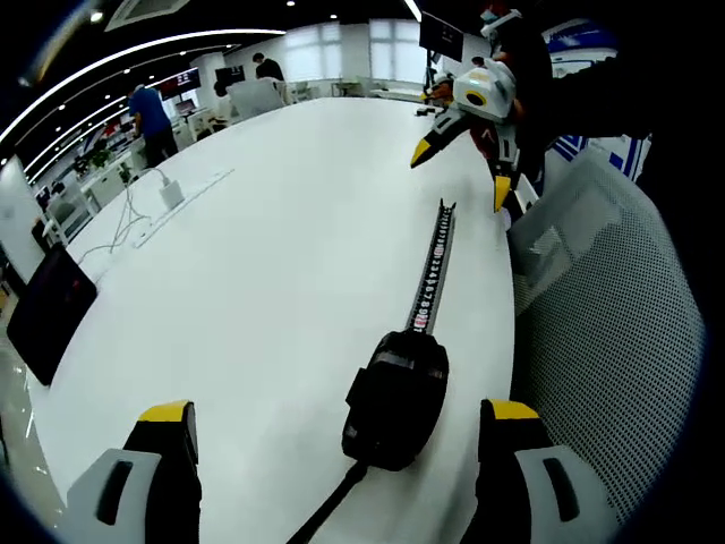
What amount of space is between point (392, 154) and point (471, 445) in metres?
0.556

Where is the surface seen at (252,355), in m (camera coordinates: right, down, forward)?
(-0.089, 0.063, 0.200)

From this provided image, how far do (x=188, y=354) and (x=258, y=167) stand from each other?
0.436m

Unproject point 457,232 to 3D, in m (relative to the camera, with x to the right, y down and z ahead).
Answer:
(0.147, -0.072, 0.304)

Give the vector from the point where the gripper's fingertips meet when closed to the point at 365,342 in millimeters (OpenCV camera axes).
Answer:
(10, -8, 93)

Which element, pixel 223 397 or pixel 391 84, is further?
pixel 391 84

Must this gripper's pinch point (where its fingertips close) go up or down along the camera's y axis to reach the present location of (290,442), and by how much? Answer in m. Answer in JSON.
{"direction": "down", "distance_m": 0.062}

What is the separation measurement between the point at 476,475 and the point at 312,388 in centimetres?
15.7

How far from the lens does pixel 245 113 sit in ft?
3.869

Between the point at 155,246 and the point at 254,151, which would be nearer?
the point at 155,246

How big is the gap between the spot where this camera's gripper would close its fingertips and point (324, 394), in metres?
0.074

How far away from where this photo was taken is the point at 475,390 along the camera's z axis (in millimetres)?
174

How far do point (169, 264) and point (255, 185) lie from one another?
0.728ft

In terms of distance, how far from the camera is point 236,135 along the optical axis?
0.750 meters

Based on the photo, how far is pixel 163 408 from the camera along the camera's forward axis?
0.234 feet

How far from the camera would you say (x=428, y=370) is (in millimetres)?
110

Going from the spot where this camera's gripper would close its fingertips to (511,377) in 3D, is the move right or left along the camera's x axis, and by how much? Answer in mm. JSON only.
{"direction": "right", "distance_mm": 148}

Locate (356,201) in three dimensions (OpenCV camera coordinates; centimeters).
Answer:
(0.9, -12.9, 35.4)

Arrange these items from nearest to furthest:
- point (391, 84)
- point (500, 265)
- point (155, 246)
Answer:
point (500, 265), point (155, 246), point (391, 84)

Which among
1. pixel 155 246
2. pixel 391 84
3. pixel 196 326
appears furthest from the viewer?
pixel 391 84

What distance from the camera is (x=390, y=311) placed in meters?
0.229

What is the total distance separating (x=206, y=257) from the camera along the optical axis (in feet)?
0.932

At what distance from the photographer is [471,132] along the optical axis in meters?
0.278

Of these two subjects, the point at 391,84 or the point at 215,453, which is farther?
the point at 391,84

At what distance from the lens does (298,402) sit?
0.175 metres

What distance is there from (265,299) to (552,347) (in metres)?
0.301

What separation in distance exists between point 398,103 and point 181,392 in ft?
5.356
